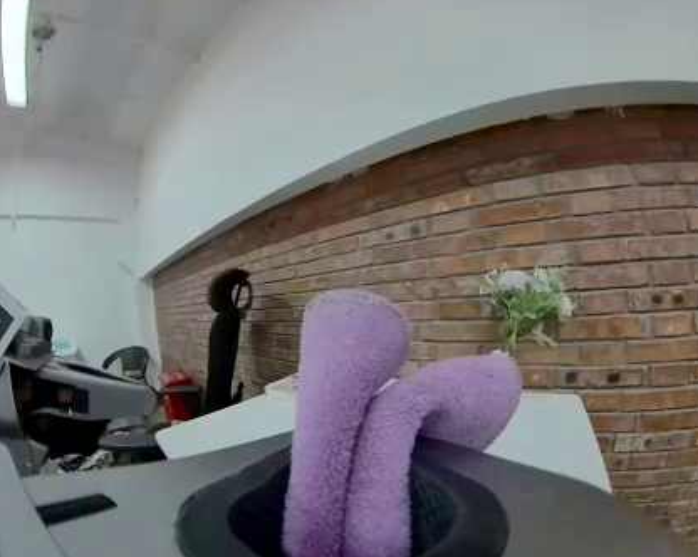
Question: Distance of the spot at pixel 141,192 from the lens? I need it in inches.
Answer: 96.9in.

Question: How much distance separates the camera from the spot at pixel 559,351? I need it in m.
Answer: 0.489m.

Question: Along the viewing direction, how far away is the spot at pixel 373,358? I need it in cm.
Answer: 8.1cm.

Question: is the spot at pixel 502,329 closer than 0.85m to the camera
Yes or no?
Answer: Yes.

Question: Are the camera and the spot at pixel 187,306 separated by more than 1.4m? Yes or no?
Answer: Yes.

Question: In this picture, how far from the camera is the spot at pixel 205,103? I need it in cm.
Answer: 138.0cm.

